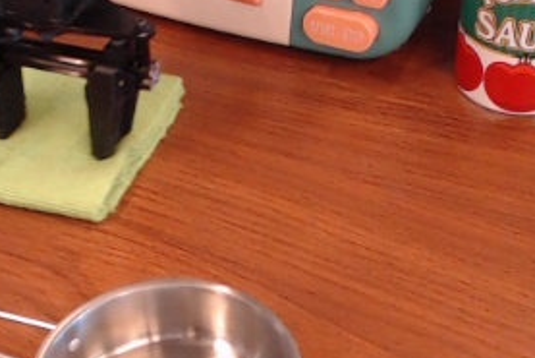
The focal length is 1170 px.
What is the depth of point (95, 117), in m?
0.525
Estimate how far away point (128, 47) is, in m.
0.512
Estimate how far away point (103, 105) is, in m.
0.519
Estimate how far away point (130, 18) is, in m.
0.506
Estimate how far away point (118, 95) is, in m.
0.514
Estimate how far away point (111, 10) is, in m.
0.511
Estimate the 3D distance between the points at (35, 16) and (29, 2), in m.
0.006
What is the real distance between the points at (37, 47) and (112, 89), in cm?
4.3
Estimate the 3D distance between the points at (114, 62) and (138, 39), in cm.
1.4
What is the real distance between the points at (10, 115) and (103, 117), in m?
0.060
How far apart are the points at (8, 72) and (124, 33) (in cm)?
7.7
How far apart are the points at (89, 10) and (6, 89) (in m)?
0.064
